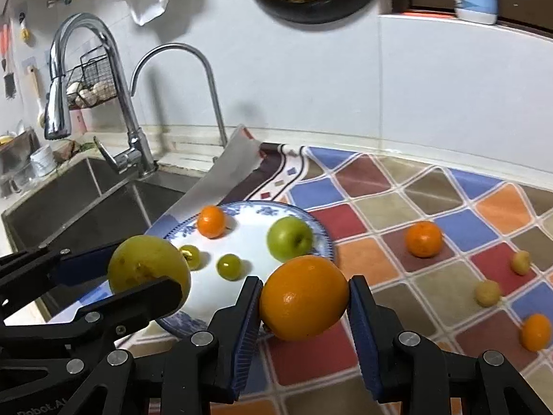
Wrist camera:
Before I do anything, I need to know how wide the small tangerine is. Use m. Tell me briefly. The true width of the small tangerine is 0.040 meters.
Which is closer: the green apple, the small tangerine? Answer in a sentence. Of the green apple and the small tangerine, the one in front from the camera's view is the green apple.
